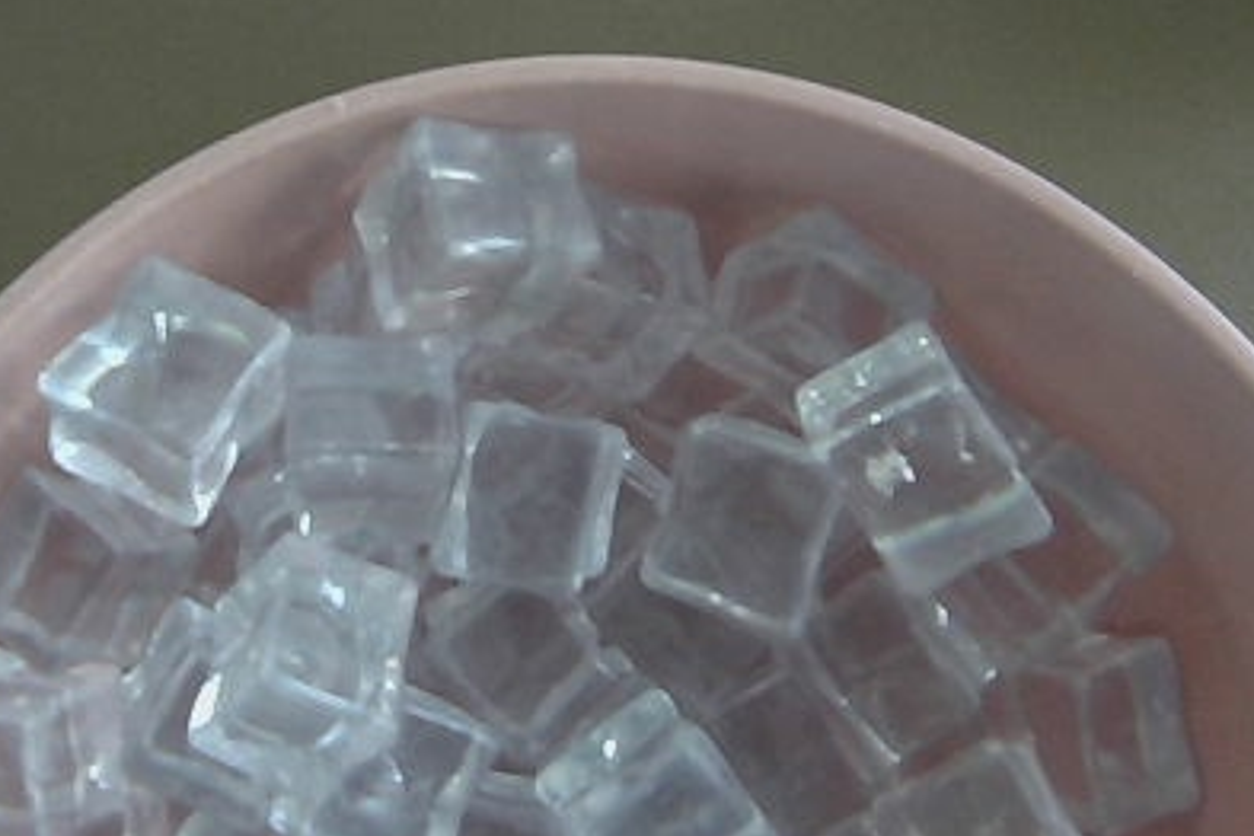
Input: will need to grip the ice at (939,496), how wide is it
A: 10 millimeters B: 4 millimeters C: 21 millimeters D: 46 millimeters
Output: C
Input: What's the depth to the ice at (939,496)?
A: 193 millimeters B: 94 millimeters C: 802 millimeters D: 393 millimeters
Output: A
